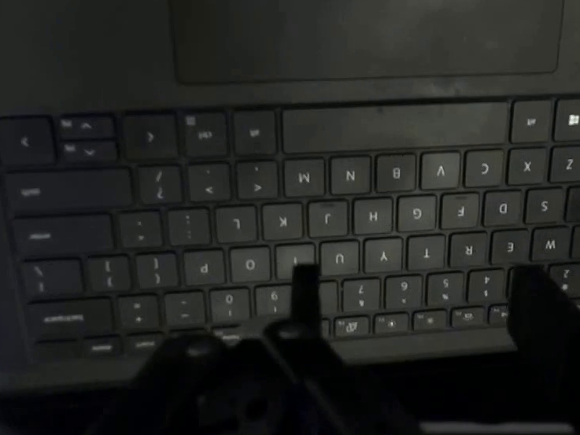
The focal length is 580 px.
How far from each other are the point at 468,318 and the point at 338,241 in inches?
2.80

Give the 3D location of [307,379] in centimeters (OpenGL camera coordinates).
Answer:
(0.3, -2.8, -9.8)

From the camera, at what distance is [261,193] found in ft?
0.756

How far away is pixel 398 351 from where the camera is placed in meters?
0.257

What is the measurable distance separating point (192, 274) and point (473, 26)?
0.484 feet

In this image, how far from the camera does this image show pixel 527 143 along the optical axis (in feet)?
0.780

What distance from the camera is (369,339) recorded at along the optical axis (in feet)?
0.833

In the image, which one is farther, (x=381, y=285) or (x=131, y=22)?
(x=381, y=285)

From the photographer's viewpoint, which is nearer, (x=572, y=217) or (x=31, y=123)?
(x=31, y=123)

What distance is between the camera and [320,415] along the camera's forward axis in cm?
9.3

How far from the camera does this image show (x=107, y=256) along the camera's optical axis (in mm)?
232

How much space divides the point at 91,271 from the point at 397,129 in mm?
134

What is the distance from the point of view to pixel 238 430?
117 millimetres

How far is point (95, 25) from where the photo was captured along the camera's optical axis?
0.686ft

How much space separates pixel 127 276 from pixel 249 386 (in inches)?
5.24

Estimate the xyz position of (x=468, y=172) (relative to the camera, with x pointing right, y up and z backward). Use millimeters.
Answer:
(74, 18, -237)

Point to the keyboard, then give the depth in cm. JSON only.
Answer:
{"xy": [396, 216], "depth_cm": 24.1}

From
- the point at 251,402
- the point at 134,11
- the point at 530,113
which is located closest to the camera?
the point at 251,402
